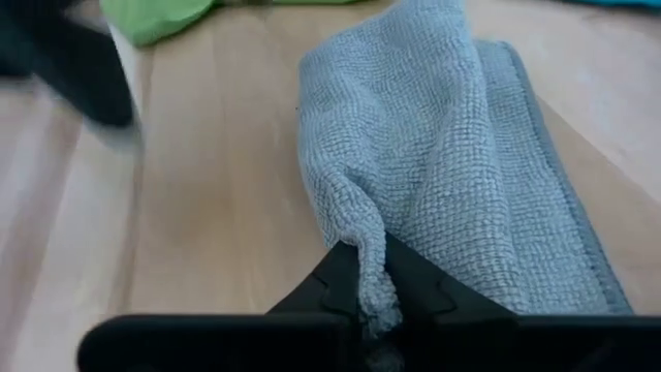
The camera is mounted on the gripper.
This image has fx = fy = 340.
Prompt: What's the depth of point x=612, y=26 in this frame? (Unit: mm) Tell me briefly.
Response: Seen from the camera, point x=612, y=26 lies at a depth of 158 mm.

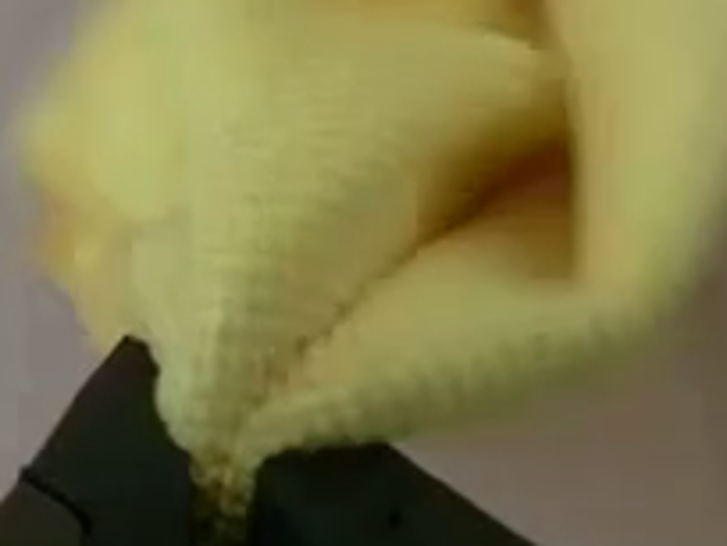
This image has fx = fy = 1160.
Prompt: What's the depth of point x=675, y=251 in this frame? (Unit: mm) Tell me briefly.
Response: Seen from the camera, point x=675, y=251 lies at a depth of 98 mm.

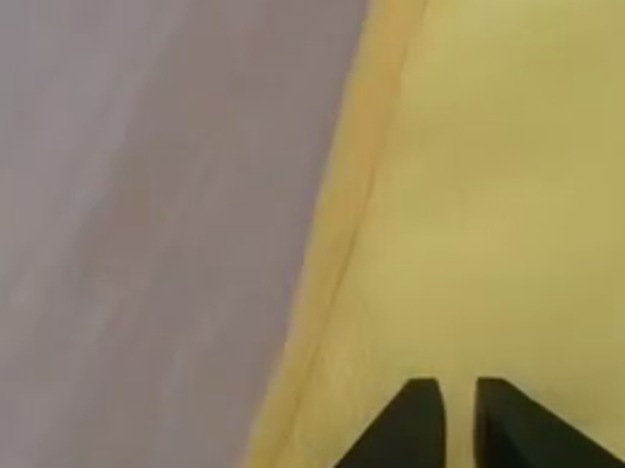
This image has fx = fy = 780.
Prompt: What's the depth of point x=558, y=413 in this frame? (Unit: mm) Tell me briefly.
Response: Seen from the camera, point x=558, y=413 lies at a depth of 116 mm.

